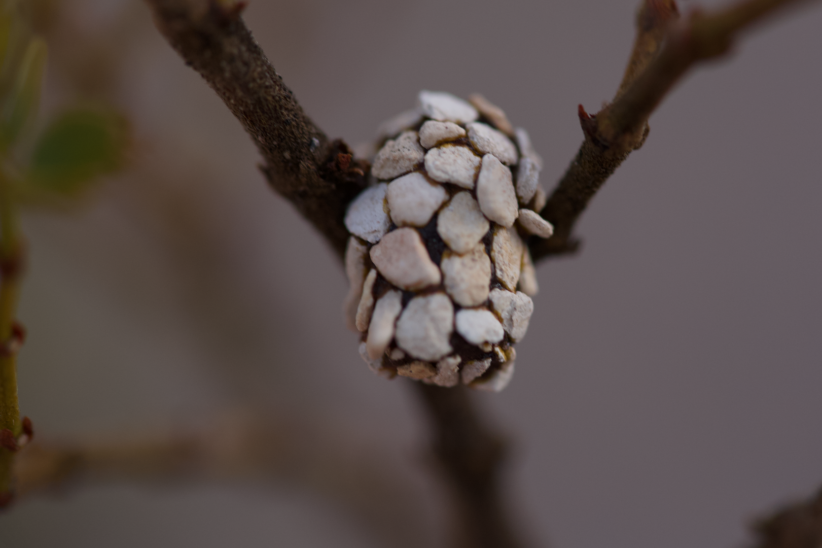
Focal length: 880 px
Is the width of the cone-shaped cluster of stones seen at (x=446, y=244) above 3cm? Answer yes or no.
No.

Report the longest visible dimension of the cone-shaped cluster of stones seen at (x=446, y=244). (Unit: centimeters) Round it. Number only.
2

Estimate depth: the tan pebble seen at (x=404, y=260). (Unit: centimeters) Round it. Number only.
5

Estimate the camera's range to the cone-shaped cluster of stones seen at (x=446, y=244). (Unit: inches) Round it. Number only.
2

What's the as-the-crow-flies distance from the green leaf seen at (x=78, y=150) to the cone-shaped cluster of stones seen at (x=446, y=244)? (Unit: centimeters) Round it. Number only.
3

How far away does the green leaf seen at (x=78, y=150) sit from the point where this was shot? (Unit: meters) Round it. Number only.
0.07

